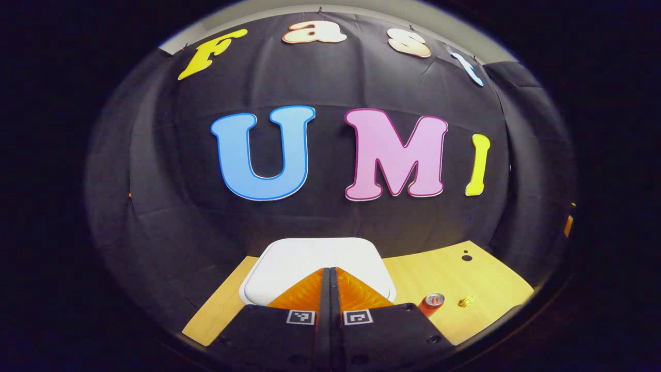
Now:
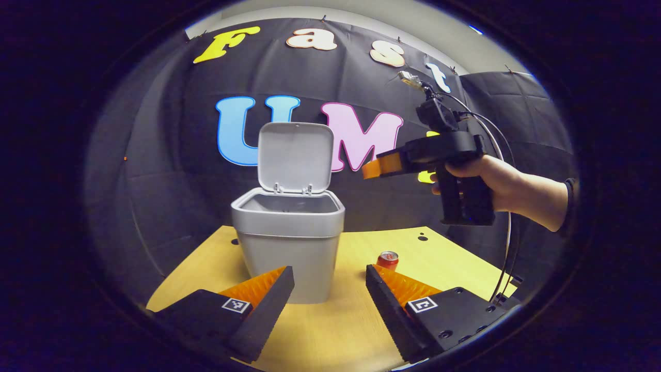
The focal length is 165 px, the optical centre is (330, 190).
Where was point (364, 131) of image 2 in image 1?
[404, 143]
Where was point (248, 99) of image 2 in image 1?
[247, 117]
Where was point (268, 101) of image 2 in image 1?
[274, 115]
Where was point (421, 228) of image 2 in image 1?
[464, 244]
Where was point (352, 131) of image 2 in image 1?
[389, 145]
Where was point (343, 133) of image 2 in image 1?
[378, 148]
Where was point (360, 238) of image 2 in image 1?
[401, 266]
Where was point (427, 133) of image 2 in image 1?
[473, 138]
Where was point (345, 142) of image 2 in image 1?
[382, 160]
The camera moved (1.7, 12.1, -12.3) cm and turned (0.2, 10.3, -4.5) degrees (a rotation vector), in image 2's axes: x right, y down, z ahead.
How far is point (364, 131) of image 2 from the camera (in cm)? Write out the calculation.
Same point in image 1: (404, 143)
Lens distortion: too large to triangulate
Estimated depth ≈ 61.4 cm
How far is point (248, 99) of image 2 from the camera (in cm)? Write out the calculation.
Same point in image 1: (247, 117)
Lens distortion: too large to triangulate
Estimated depth ≈ 48.0 cm
